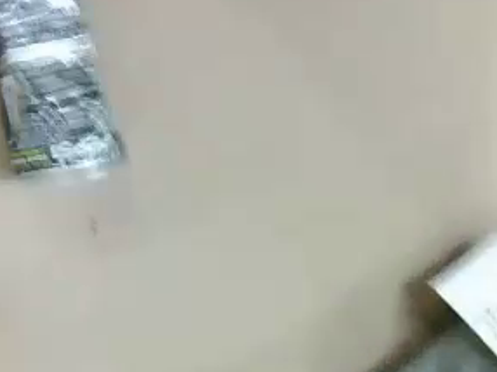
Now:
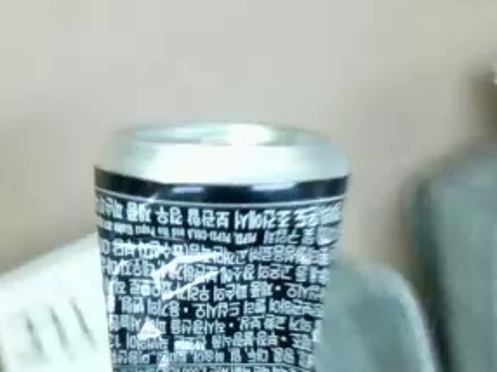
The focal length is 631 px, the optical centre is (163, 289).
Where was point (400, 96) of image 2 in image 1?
[354, 312]
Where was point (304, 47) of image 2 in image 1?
[290, 276]
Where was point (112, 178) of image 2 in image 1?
moved
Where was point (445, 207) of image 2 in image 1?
out of view
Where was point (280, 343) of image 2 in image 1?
moved
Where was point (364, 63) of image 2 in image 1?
[331, 286]
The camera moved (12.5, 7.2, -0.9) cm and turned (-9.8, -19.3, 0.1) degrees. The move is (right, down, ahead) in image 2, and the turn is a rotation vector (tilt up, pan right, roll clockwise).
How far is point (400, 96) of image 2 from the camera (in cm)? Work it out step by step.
In image 1: (354, 312)
Lens distortion: too large to triangulate
Estimated depth ≈ 38.2 cm
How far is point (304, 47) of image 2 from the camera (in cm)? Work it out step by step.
In image 1: (290, 276)
Lens distortion: too large to triangulate
Estimated depth ≈ 35.5 cm
